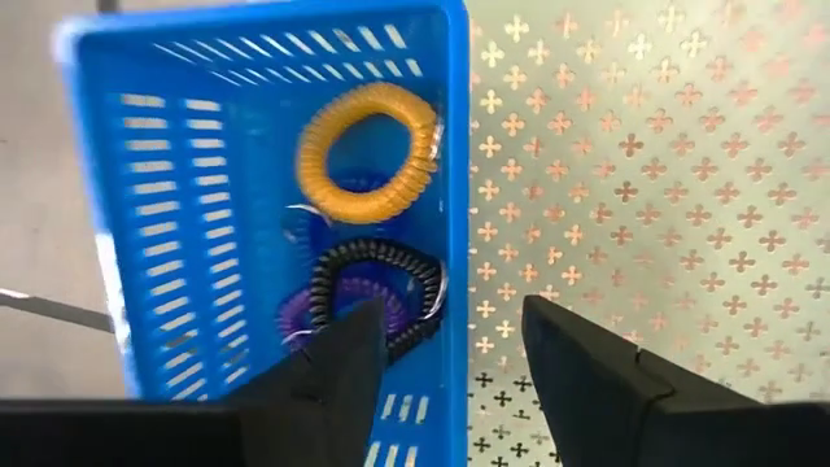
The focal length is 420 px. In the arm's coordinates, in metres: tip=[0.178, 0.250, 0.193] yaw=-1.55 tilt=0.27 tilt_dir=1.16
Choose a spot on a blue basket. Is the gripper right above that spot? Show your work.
Blue basket: pixel (200, 84)
Spot straight below the gripper: (457, 310)
Gap right in the picture ≈ -0.101 m
Gap up in the picture ≈ 0.063 m
Picture right, in the arm's axes = (cos(yaw), sin(yaw)) = (cos(-1.55), sin(-1.55)) = (0.021, -1.000)
Picture up, in the arm's axes = (-sin(yaw), cos(yaw)) = (1.000, 0.021)
Move = gap right × picture right + gap up × picture up = -0.101 × (0.021, -1.000) + 0.063 × (1.000, 0.021) = (0.061, 0.102) m
New position = tip + move = (0.178, 0.250) + (0.061, 0.102) = (0.239, 0.352) m
Length of the move = √(0.061² + 0.102²) = 0.119 m
Lined up (within 0.02 m)? 0.119 ≥ 0.02, so no
